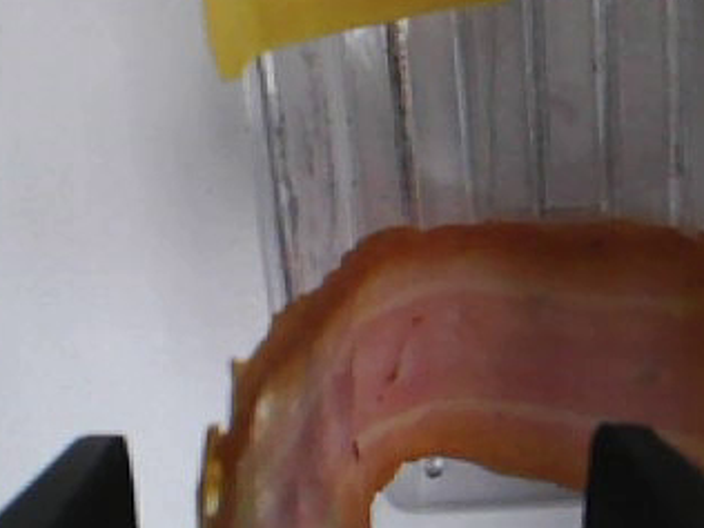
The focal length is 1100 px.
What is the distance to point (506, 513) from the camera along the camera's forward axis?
197 millimetres

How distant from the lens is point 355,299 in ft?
0.491

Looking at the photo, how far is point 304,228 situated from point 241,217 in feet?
0.035

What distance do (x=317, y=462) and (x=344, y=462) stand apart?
1.5cm

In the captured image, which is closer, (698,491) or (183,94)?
(698,491)

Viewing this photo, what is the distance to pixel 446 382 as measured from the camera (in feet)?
0.581

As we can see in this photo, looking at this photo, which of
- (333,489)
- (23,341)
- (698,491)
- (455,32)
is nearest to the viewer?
(698,491)

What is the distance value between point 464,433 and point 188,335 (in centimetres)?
5.0

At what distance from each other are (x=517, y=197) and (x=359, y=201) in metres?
0.026

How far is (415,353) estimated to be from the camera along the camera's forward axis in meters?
0.174

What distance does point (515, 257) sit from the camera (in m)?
0.174

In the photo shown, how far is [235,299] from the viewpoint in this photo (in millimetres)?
187

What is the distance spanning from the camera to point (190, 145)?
0.587ft

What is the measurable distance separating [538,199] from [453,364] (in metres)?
0.030

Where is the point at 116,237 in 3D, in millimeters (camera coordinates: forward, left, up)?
(184, 39, 5)

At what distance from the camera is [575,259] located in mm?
176

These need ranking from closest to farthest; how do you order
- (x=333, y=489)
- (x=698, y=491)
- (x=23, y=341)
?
(x=698, y=491), (x=333, y=489), (x=23, y=341)

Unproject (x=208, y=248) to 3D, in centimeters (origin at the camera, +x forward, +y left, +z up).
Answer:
(18.4, 2.4, 0.3)

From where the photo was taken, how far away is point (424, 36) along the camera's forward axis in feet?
0.561

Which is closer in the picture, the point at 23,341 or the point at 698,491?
the point at 698,491

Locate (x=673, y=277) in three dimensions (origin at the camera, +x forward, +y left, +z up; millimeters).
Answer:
(176, -52, -2)

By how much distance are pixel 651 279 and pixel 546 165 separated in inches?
0.97
